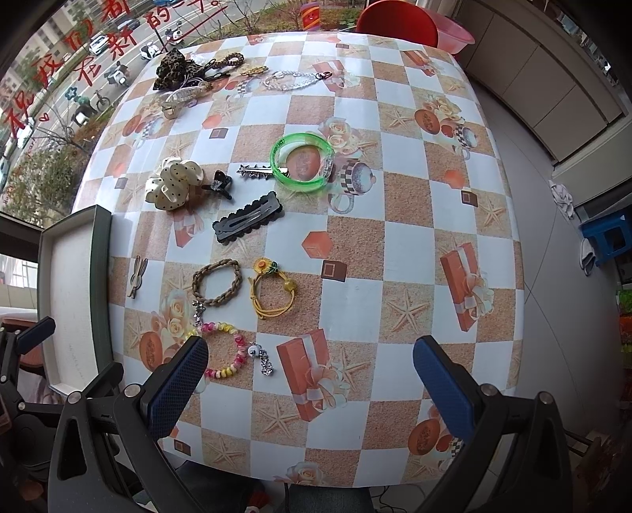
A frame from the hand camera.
Please tell me the depth of the point at <303, 444> as seen from the camera.
1. 4.8in 2. 15.9in 3. 8.8in
3
Along the viewing direction, how far away is the point at <274, 137>?
1. 11.0in 2. 16.3in
1
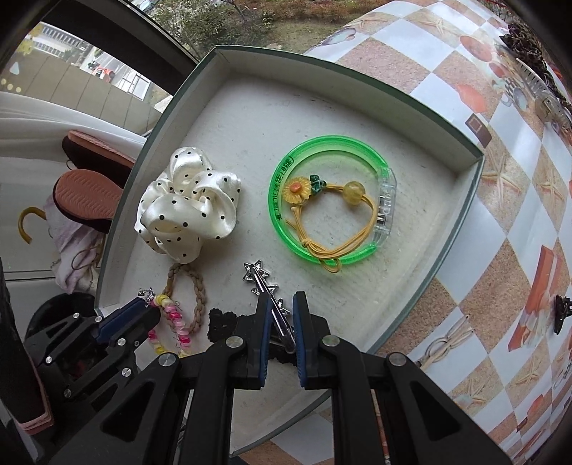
Please tell me the depth of the point at <436, 220> as seen from the camera.
1. 4.3in 2. 8.9in 3. 2.1in 4. 18.2in
1
Along the viewing direction, how far away is the point at <237, 328>?
1. 3.5in 2. 1.3in 3. 2.1in
1
